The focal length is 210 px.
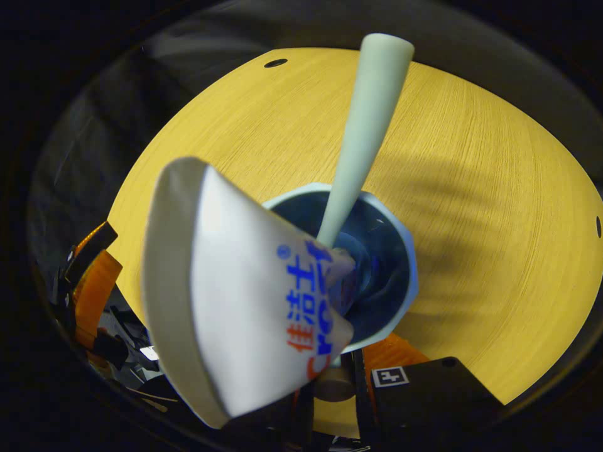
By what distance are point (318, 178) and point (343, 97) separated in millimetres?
168

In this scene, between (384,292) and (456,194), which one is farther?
(456,194)

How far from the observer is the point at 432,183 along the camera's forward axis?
18.6cm

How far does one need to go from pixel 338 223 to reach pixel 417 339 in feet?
0.607

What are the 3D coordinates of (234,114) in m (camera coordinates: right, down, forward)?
(-0.119, -0.208, 0.274)

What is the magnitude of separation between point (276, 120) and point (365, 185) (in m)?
0.168

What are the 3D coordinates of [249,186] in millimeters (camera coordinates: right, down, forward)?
(-63, -53, 232)

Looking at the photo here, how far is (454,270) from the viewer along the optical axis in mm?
161

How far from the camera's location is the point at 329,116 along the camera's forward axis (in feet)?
0.771

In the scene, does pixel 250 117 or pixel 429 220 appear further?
pixel 250 117

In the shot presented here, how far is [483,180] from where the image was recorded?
169mm

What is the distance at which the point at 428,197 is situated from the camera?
18.5 centimetres

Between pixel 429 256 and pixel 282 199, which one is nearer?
pixel 282 199

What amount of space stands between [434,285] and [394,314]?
14.6 centimetres

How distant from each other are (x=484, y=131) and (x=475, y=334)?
33.5 cm

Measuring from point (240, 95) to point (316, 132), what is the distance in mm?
207

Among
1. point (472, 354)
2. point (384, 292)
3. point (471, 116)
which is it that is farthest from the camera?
point (471, 116)

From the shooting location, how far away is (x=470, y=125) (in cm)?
18.8

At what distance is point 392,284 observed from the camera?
8.2 centimetres

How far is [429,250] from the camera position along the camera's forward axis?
17.4 centimetres

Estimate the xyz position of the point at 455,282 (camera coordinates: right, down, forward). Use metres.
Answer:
(0.159, 0.067, 0.158)

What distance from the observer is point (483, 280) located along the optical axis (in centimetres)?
14.6

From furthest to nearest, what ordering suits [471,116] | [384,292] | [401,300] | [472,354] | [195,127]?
[195,127], [471,116], [472,354], [384,292], [401,300]
